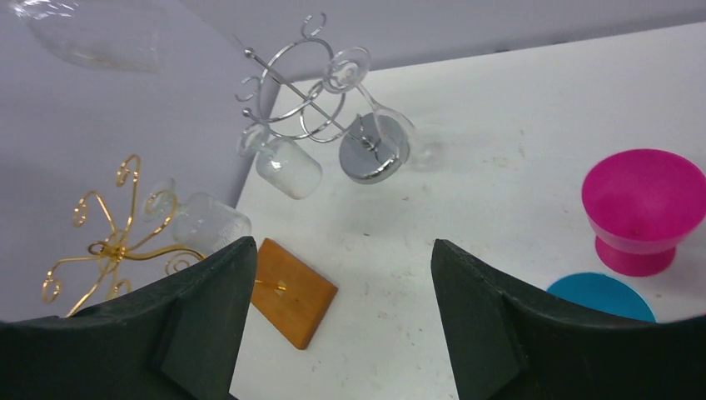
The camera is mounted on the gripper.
the pink goblet seen at <643, 191> left/right of gripper = right
the pink goblet seen at <643, 191> forward distance from tips along the approach axis (cm) = 11.4
